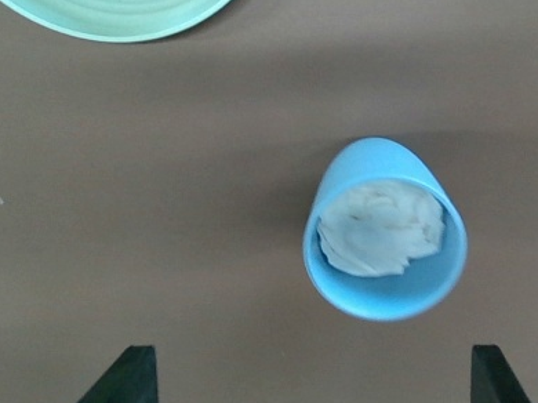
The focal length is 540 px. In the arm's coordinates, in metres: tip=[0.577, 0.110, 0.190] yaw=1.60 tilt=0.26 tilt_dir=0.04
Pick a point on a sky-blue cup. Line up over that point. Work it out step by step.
Sky-blue cup: pixel (370, 159)
Spot straight below the gripper: (328, 189)
Offset right in the picture ≈ 0.023 m
Offset up in the picture ≈ 0.012 m
Picture right, in the arm's axes = (cos(yaw), sin(yaw)) = (cos(1.60), sin(1.60)) = (-0.029, 1.000)
Picture up, in the arm's axes = (-sin(yaw), cos(yaw)) = (-1.000, -0.029)
Move = offset right × picture right + offset up × picture up = 0.023 × (-0.029, 1.000) + 0.012 × (-1.000, -0.029) = (-0.013, 0.023) m
Goal = tip + move = (0.577, 0.110) + (-0.013, 0.023) = (0.564, 0.133) m
Length of the move = √((-0.013)² + 0.023²) = 0.026 m
Lined up already (within 0.02 m)? 0.026 ≥ 0.02, so no
